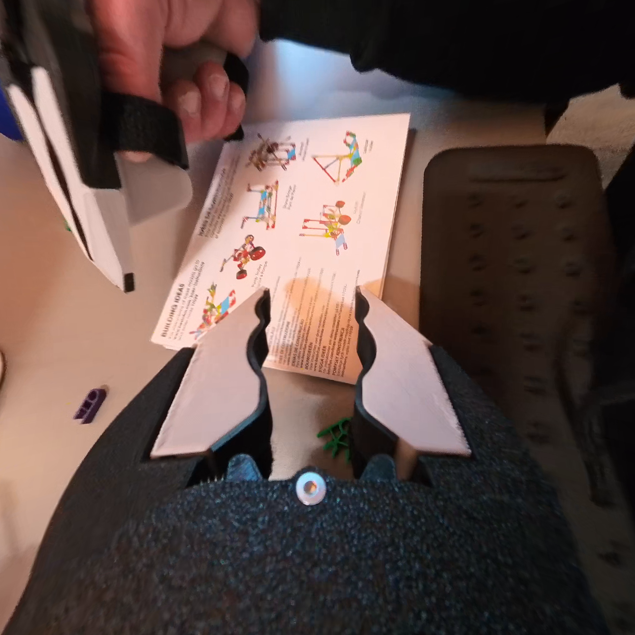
**Question:** Could you figure out which of the point at (311,330) and the point at (409,430) is farther away? Format: JSON
**Answer:** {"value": "point at (311,330)"}

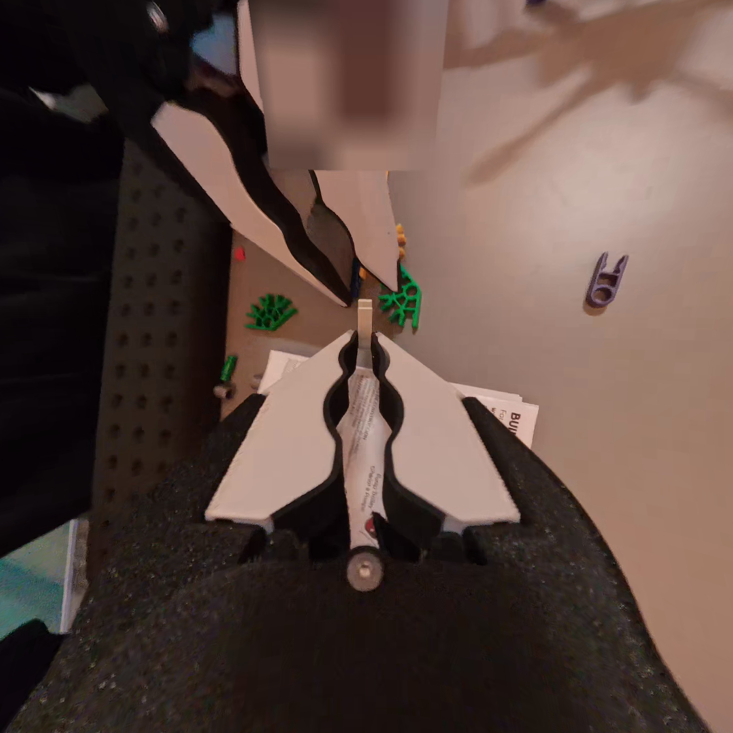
**Question:** Could you figure out which of the point at (277,410) and the point at (692,277) is farther away? Format: JSON
**Answer:** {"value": "point at (692,277)"}

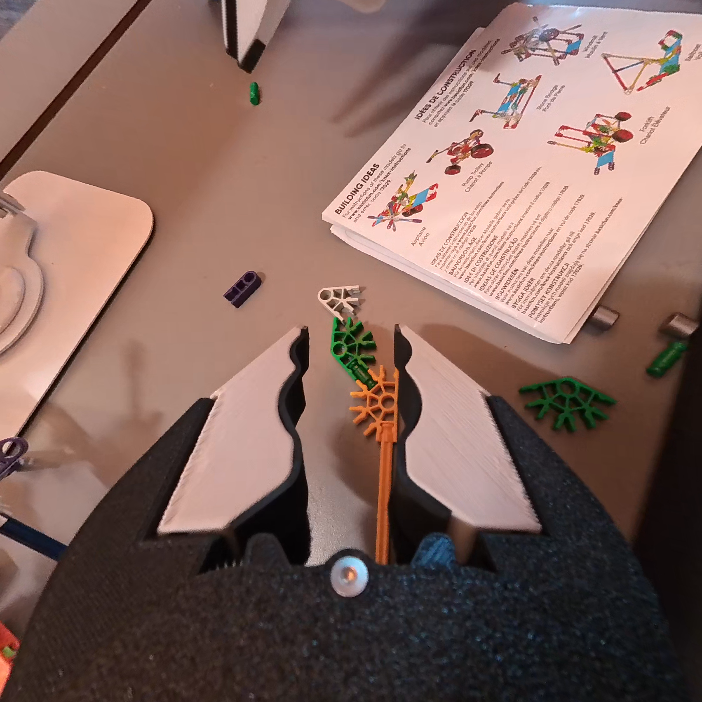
**Question:** Could you figure out which of the point at (321,140) and the point at (341,401) is farther away? Format: JSON
**Answer:** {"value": "point at (321,140)"}

